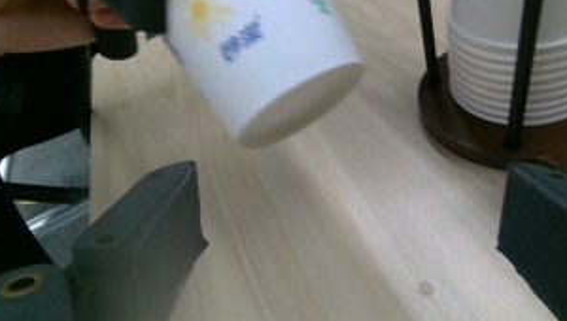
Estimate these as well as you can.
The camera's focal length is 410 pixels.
What's the z-distance of the spot at column 178, row 21 from the camera, in cm? Number only.
13.2

Which is nearer to the camera, would you say: the spot at column 184, row 6 or the spot at column 273, row 310?
spot at column 184, row 6

Of the spot at column 556, row 87 and the spot at column 460, row 102, which is a longer way from the camera?
spot at column 460, row 102

In this picture, how far from the camera is the spot at column 452, row 248, in cm? Number only.
17.6

How far is the spot at column 180, row 170 from me, looking through this camera, in cm? Number only.
9.4

Please give distance of the spot at column 180, row 170 from the spot at column 452, row 248. Use cm. Number only.
13.2

Give me the direct distance from the spot at column 460, row 102 to the spot at column 184, row 6. Use cm. Number only.
15.2

